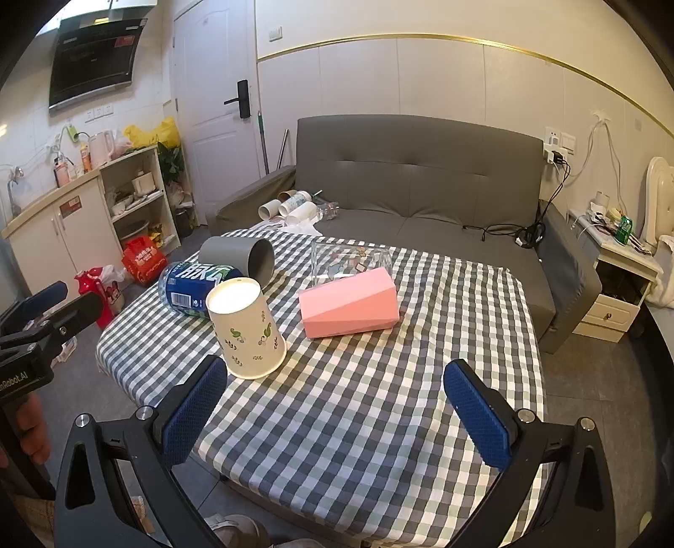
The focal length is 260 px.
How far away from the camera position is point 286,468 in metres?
0.163

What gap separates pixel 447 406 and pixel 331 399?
10.5 centimetres

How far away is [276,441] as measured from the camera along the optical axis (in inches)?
7.20

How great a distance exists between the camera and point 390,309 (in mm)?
255

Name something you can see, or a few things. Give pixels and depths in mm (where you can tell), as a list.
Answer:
- clear glass (350,259)
- grey cup (238,257): 321 mm
- pink faceted cup (350,304): 251 mm
- grey sofa (421,186): 1012 mm

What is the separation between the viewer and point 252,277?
371 mm

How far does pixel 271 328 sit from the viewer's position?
0.781 feet

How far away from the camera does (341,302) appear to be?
253mm

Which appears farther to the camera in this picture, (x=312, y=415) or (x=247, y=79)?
(x=247, y=79)

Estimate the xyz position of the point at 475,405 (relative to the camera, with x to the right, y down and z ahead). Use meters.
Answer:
(0.048, 0.042, 0.074)

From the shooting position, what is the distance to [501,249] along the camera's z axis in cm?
81.5

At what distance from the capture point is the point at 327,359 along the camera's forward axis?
0.256 meters

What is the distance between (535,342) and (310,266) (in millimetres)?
339

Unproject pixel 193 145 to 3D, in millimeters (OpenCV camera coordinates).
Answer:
(-1107, -1058, 1574)

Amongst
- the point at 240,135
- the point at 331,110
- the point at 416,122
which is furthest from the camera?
the point at 240,135

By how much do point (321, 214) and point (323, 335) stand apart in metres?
0.861

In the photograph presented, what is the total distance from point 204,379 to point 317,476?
139 mm

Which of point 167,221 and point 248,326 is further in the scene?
point 167,221
